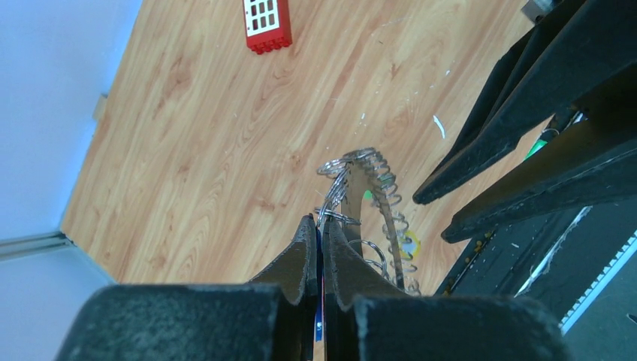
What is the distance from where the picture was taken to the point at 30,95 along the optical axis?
1.824 ft

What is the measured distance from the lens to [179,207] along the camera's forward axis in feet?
1.953

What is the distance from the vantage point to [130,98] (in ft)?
2.063

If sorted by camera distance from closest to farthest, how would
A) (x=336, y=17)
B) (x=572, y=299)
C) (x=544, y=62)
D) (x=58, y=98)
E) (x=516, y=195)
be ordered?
1. (x=544, y=62)
2. (x=516, y=195)
3. (x=572, y=299)
4. (x=336, y=17)
5. (x=58, y=98)

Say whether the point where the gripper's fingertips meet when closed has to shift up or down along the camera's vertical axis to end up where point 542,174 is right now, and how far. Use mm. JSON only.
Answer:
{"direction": "up", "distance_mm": 20}

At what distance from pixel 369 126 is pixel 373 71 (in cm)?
7.8

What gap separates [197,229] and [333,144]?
29.6cm

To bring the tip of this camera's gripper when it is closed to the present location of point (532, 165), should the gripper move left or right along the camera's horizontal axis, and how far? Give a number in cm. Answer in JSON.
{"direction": "right", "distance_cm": 8.3}

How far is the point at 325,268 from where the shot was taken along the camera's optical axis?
0.293ft

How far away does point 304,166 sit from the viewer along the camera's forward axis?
505 millimetres

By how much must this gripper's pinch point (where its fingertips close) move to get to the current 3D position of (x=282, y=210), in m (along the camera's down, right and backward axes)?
(0.026, -0.065, -0.372)

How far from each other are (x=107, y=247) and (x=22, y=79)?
0.335 metres

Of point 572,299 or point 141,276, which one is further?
point 141,276

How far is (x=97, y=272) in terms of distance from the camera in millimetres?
699

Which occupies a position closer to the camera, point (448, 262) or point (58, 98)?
point (448, 262)

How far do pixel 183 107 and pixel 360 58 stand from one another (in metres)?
0.329

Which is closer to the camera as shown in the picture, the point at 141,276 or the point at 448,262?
the point at 448,262

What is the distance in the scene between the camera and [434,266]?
0.444m

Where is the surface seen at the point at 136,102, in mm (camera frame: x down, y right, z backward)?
(-156, -363, -623)

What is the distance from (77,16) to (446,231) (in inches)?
27.60

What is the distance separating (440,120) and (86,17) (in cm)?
62.2

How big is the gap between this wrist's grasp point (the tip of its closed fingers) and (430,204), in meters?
0.329

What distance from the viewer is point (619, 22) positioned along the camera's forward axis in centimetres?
7.7

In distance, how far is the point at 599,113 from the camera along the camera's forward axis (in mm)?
123

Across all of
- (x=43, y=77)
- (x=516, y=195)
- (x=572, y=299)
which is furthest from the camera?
(x=43, y=77)

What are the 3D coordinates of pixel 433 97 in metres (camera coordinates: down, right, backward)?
(-0.116, 0.148, -0.437)

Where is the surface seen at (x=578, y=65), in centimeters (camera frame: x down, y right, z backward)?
(-3.2, 6.8, -8.6)
